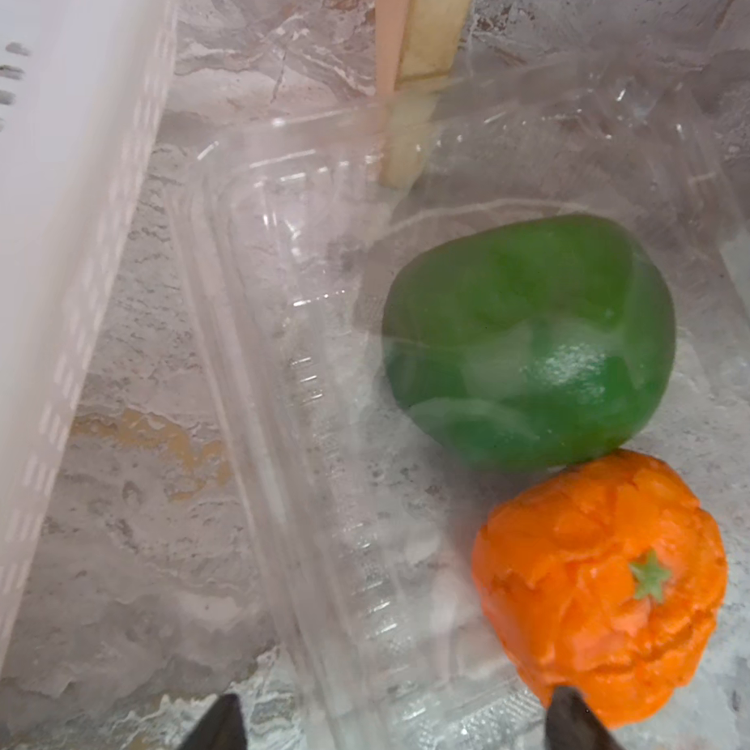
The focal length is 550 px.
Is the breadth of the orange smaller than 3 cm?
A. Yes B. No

B

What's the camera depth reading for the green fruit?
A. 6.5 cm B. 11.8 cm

B

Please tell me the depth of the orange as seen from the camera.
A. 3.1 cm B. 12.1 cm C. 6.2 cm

B

